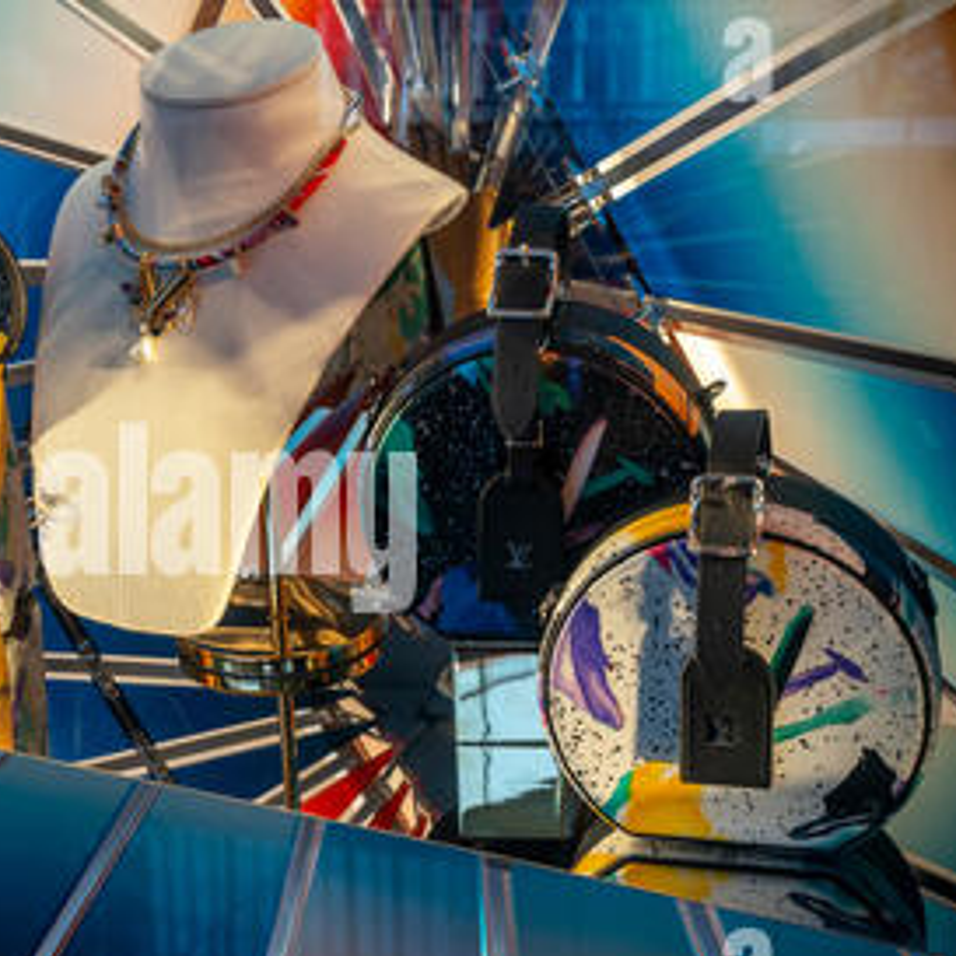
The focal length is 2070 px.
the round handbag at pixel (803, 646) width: 17.0 cm
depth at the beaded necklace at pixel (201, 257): 102.3 cm
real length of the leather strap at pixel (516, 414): 18.7 cm
